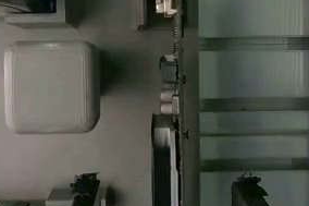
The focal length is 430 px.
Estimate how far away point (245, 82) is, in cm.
27.8
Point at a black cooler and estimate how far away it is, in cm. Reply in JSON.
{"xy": [163, 203], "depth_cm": 20.0}
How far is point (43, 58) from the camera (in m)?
0.132
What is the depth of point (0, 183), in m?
0.272
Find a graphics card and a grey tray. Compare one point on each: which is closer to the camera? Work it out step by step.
Graphics card: pixel (165, 127), depth ~ 20.2 cm
Grey tray: pixel (51, 89), depth ~ 13.2 cm
Comparison: 13.2 < 20.2
Closer: grey tray
